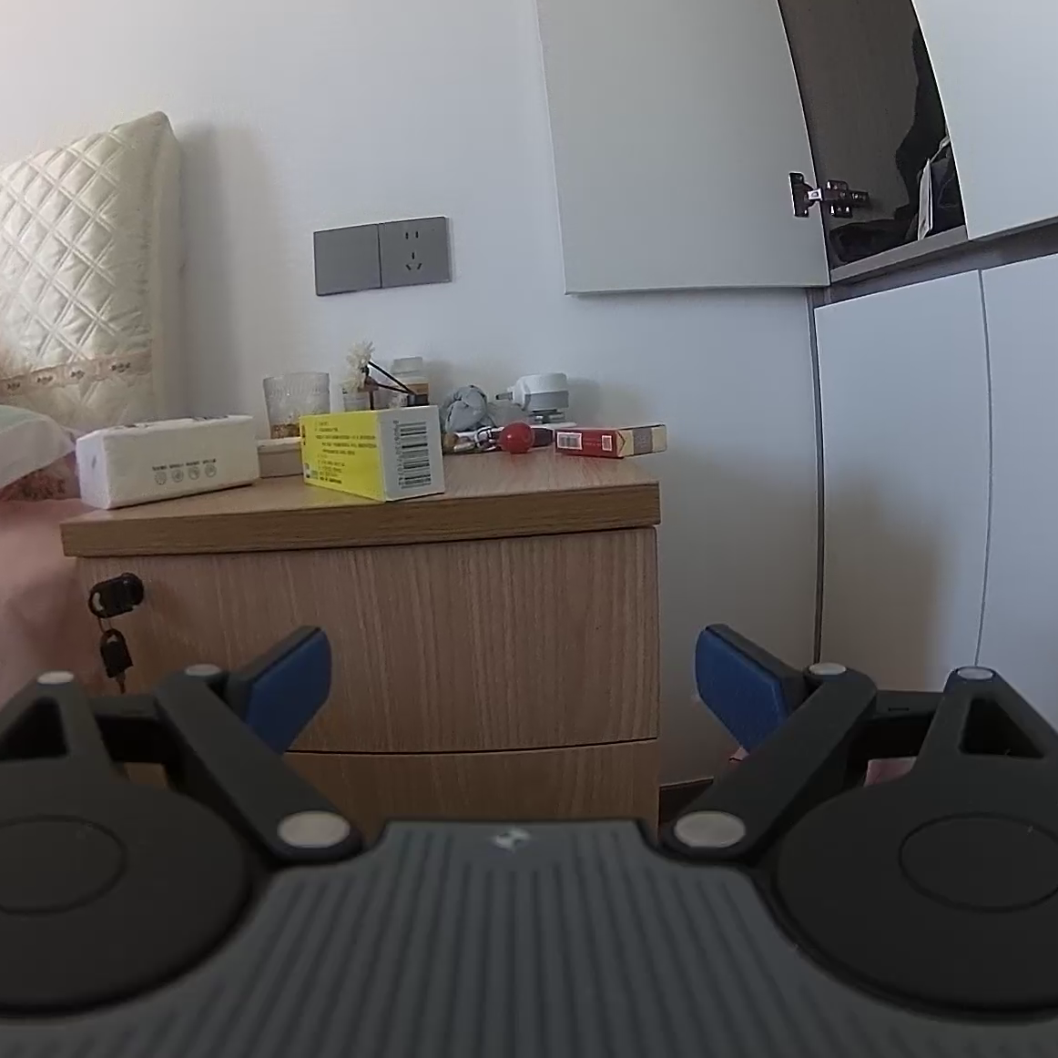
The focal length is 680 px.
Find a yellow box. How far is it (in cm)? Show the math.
Location: (373, 454)
Edges: (368, 412), (374, 499)
Span in the image = sqrt((374 - 368)^2 + (499 - 412)^2) = 87 px
Physical span ≈ 5.2 cm
Distance = focal length * physical span / span in the image = 680 * 5.2 / 87 = 40.6 cm
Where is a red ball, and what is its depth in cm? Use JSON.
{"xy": [514, 438], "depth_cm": 62.4}
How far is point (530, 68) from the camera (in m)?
0.794
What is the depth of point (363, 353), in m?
0.743
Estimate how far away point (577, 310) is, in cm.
84.0
